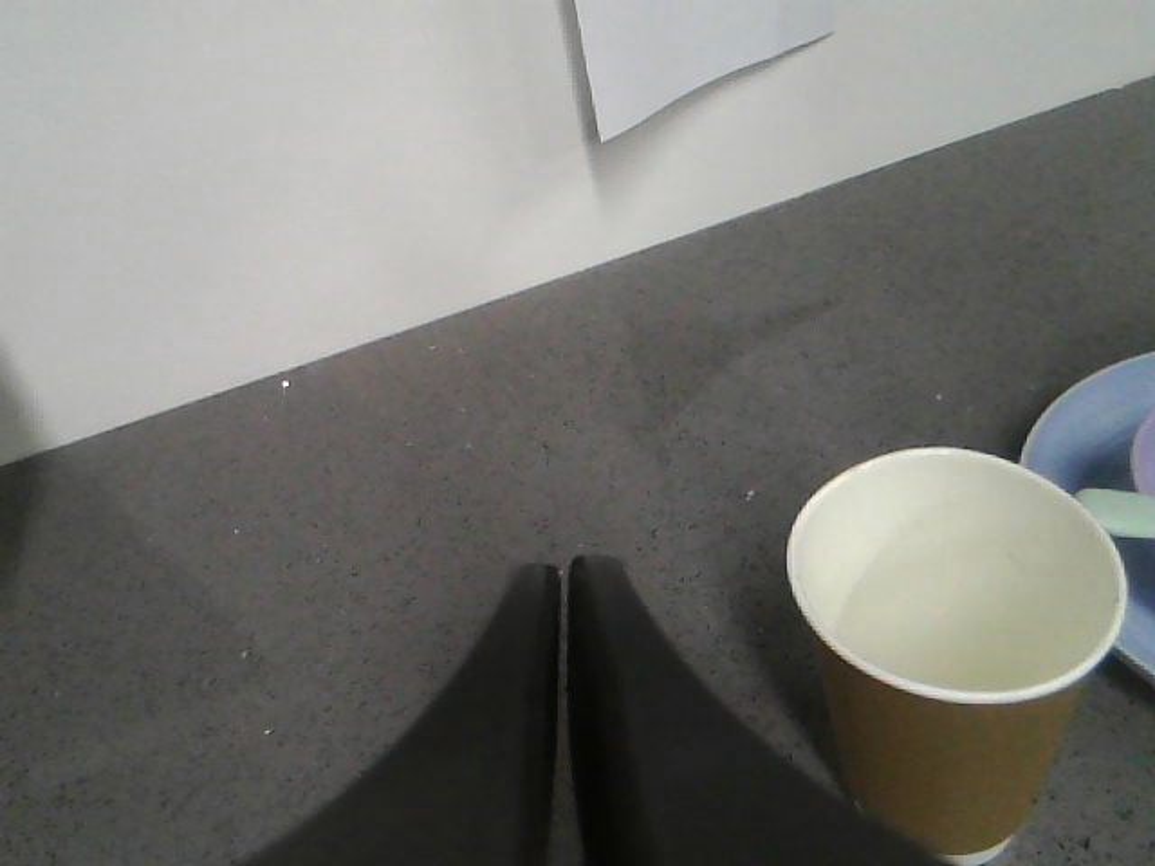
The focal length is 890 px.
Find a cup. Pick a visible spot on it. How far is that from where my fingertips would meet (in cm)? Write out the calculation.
Where the fingertips would meet: pixel (560, 609), depth ≈ 12.0 cm
Cup: pixel (957, 632), depth ≈ 30.2 cm
Ahead = object depth − fingertip depth = 30.2 − 12.0 = 18.2 cm
Right of the fingertips ≈ 13.3 cm
Down from the fingertips ≈ 5.3 cm
Straight-line distance = √(ahead² + right² + down²) = √(18.2² + 13.3² + 5.3²) = 23.2 cm
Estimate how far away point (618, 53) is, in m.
0.52
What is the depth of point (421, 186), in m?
0.59
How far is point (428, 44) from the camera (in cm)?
54.5
